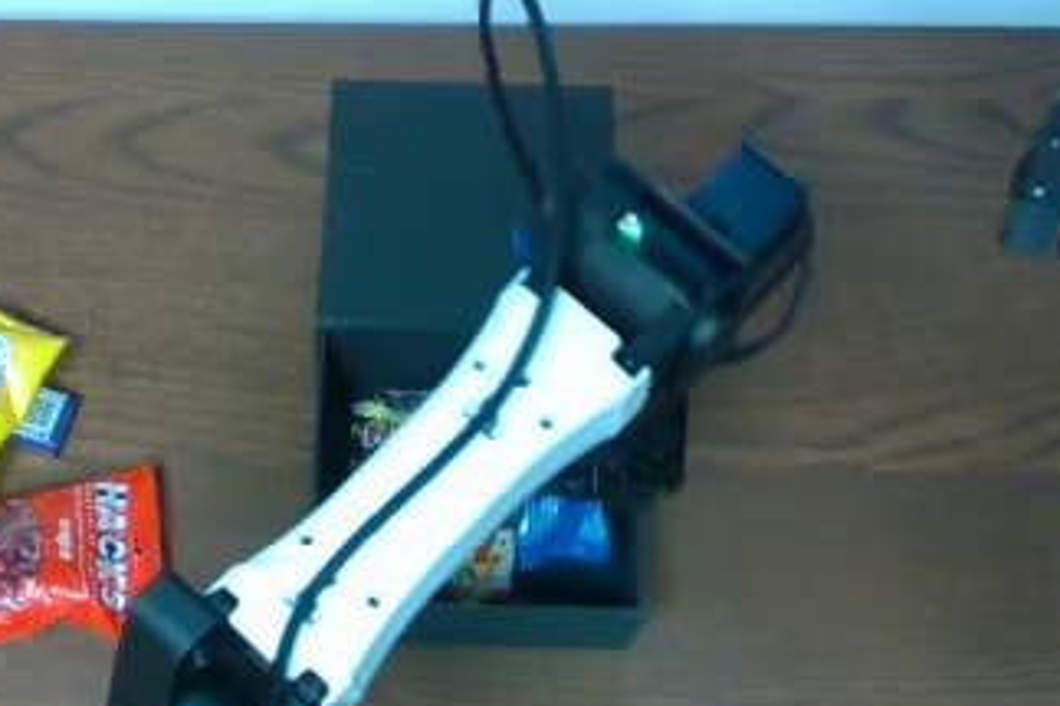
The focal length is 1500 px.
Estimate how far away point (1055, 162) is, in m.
0.647
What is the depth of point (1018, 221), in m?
0.661
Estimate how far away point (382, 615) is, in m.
0.541
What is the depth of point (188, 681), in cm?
59.5
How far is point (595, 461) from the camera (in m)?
0.723
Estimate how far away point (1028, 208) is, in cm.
65.9
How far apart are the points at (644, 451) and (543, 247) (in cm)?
19.5
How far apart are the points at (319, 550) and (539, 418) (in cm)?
9.5
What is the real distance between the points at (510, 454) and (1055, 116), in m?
0.299
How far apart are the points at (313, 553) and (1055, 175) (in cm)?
37.1
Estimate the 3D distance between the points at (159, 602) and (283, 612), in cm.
4.5
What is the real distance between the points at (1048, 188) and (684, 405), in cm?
18.8
